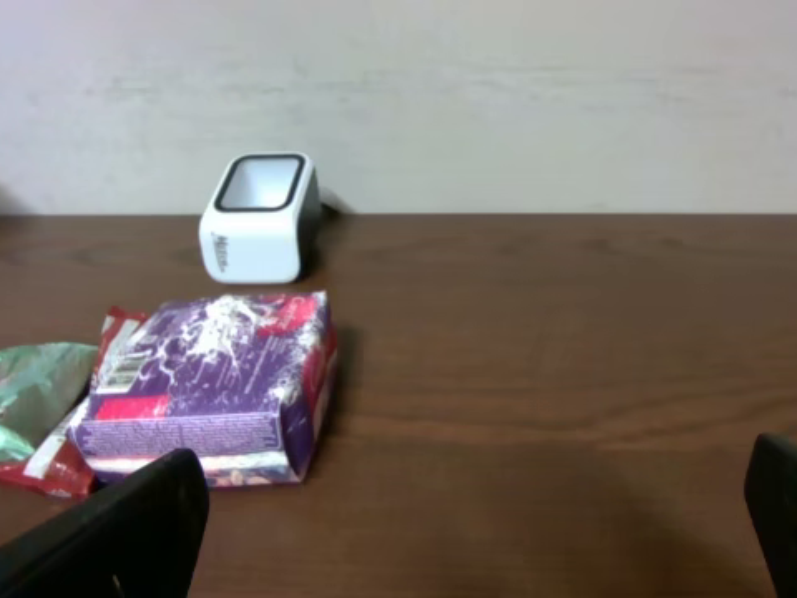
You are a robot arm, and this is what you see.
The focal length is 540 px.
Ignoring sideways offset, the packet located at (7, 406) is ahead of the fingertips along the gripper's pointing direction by 17.3 cm.
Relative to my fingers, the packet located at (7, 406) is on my left.
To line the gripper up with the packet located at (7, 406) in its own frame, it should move 25.7 cm to the left and 10.9 cm down.
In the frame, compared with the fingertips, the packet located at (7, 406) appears higher.
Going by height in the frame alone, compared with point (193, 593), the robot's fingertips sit higher.
